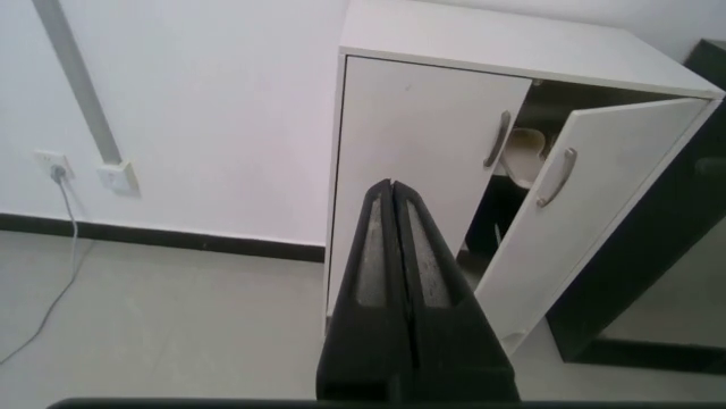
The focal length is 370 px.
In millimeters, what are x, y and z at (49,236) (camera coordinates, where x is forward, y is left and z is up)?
(1072, 904, -81)

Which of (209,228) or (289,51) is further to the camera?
(209,228)

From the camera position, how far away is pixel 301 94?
74.9 cm

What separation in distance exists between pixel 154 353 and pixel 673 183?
1.15 m

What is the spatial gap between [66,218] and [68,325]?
30.7 cm

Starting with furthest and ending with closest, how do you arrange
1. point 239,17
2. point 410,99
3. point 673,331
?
point 673,331
point 239,17
point 410,99

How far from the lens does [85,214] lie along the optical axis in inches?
39.86

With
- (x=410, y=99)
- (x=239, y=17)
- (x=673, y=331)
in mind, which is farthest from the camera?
(x=673, y=331)

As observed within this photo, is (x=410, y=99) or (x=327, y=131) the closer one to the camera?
(x=410, y=99)

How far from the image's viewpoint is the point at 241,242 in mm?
1055

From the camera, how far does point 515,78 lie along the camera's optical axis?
0.45 metres

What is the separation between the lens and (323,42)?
2.225ft

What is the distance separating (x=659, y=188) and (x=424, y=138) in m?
0.54

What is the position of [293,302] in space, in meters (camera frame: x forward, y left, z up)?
(1.003, 0.184, -0.252)

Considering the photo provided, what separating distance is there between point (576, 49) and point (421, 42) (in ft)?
0.79

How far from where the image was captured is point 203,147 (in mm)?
846

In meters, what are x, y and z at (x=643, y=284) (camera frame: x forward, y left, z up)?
(0.722, -0.553, -0.148)

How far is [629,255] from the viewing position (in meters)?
0.76

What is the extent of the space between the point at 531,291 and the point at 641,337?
15.64 inches

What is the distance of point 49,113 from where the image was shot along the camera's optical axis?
80.8cm

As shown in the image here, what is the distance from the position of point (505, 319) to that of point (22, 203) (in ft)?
4.17

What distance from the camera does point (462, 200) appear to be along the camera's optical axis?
0.58 m

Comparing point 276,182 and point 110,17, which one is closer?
point 110,17
